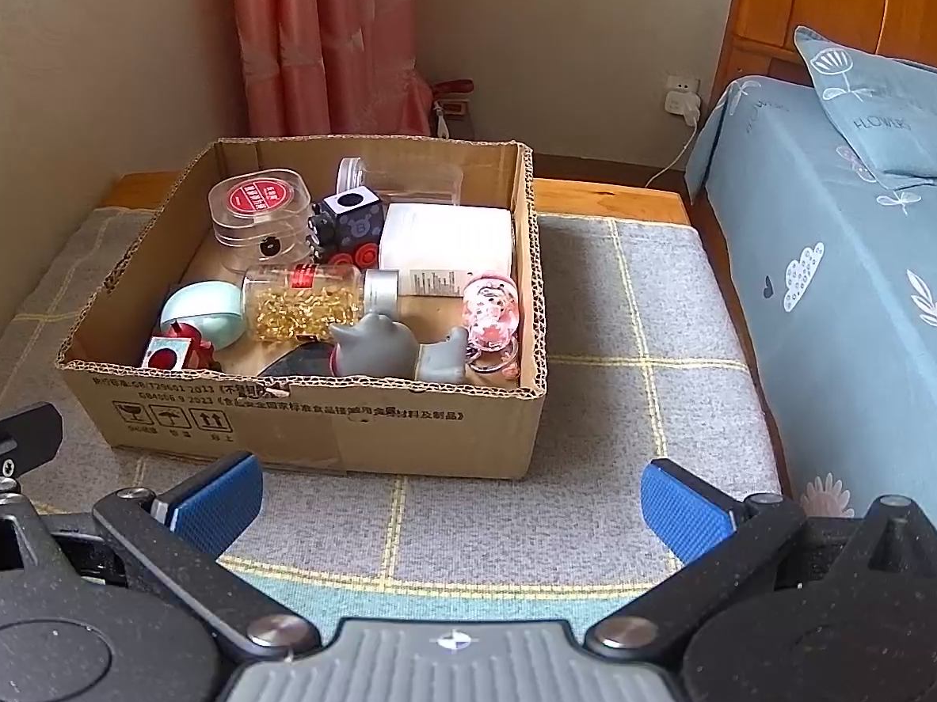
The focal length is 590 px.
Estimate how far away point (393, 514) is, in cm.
30.1
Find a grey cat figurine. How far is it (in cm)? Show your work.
Position in the image: (378, 347)
Edges: (335, 343), (466, 352)
Size in the image = sqrt((466 - 335)**2 + (352 - 343)**2) = 131 px
Actual size ~ 6.8 cm
Distance = focal length * actual size / size in the image = 590 * 6.8 / 131 = 30.6 cm
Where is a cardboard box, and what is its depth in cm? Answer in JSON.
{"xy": [392, 425], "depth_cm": 27.7}
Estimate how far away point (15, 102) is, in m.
0.363
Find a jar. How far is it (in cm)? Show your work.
Position in the image: (291, 304)
Edges: (320, 264), (321, 339)
Size in the image = sqrt((321 - 320)**2 + (339 - 264)**2) = 75 px
Actual size ~ 4.5 cm
Distance = focal length * actual size / size in the image = 590 * 4.5 / 75 = 35.4 cm
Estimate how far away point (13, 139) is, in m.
0.370
